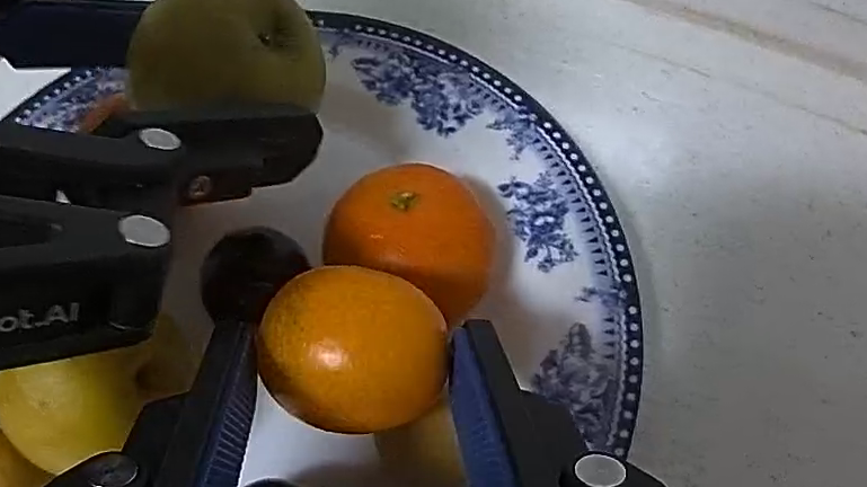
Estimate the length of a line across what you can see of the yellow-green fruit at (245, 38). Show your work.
Actual size ≈ 4.4 cm
Opposite edges: (132, 38), (318, 38)
Size in the image = 318 − 132 = 186 px
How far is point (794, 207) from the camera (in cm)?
17.4
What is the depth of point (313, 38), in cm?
16.7
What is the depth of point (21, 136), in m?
0.10
